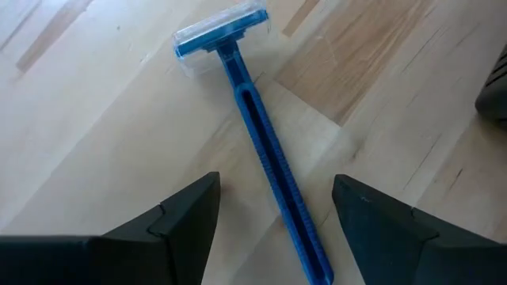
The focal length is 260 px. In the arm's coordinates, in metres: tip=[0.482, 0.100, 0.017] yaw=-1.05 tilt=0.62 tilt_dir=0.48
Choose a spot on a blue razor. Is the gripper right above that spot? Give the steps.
Blue razor: at (261, 150)
Where the gripper would land: (278, 189)
Error right in the image ~ -0.007 m
Error up in the image ~ 0.016 m
Image right, in the arm's axes = (cos(yaw), sin(yaw)) = (cos(-1.05), sin(-1.05)) = (0.498, -0.867)
Image up, in the arm's axes = (-sin(yaw), cos(yaw)) = (0.867, 0.498)
Move = error right * image right + error up * image up = -0.007 * (0.498, -0.867) + 0.016 * (0.867, 0.498) = (0.010, 0.014) m
Target = tip + move = (0.482, 0.100) + (0.010, 0.014) = (0.492, 0.114) m
Length of the move = sqrt(0.010**2 + 0.014**2) = 0.017 m
Lined up (within 0.02 m)? 0.017 < 0.02, so yes
